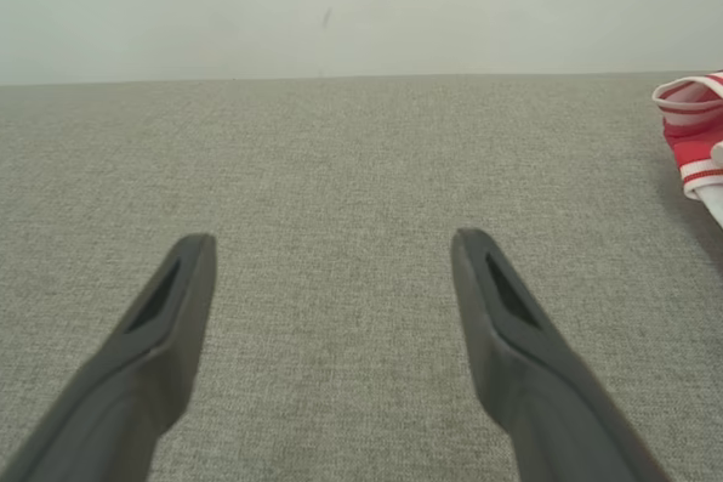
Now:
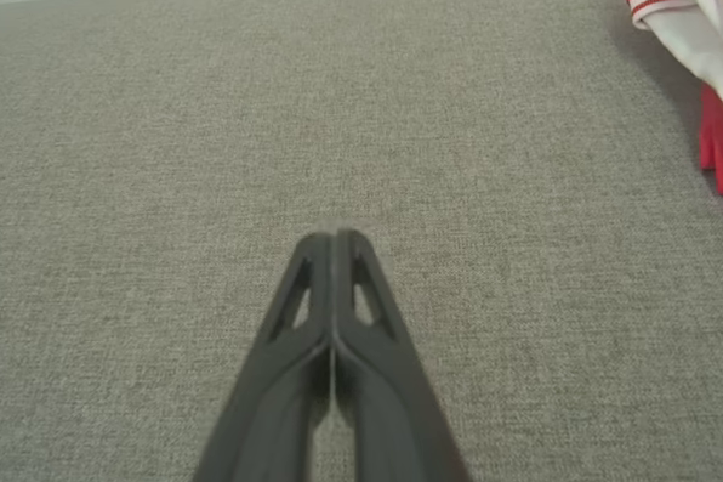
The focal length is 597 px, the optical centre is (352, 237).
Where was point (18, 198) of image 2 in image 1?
[68, 319]
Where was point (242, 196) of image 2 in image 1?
[291, 340]
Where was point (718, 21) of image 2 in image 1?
out of view
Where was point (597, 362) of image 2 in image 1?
out of view
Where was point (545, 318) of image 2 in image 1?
out of view
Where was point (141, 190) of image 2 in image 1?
hidden
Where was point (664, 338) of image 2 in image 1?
out of view
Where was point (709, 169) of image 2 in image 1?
out of view
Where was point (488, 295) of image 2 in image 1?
out of view
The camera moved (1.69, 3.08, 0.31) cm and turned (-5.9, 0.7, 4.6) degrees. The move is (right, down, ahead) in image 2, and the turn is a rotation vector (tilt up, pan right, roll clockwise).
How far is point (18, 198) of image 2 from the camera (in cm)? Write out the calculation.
Same point in image 1: (68, 319)
Lens distortion: small
With the camera's turn undone = (68, 319) rotated by (5.9, -0.7, -4.6) degrees = (67, 280)
Disparity in y = 280 - 198 = 82 px
Pixels from centre = 280 - 237 = 43 px
Depth = (focal length * move down - pixels from centre * move ahead) / disparity = (597 * 3.08 - 43 * 0.31) / 82 = (1838.76 - 13.33) / 82 = 1825.43 / 82 = 22.3 cm
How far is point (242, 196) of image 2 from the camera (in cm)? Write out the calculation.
Same point in image 1: (291, 340)
Lens distortion: small
With the camera's turn undone = (291, 340) rotated by (5.9, -0.7, -4.6) degrees = (290, 283)
Disparity in y = 283 - 196 = 87 px
Pixels from centre = 283 - 237 = 46 px
Depth = (focal length * move down - pixels from centre * move ahead) / disparity = (597 * 3.08 - 46 * 0.31) / 87 = (1838.76 - 14.26) / 87 = 1824.5 / 87 = 21.0 cm
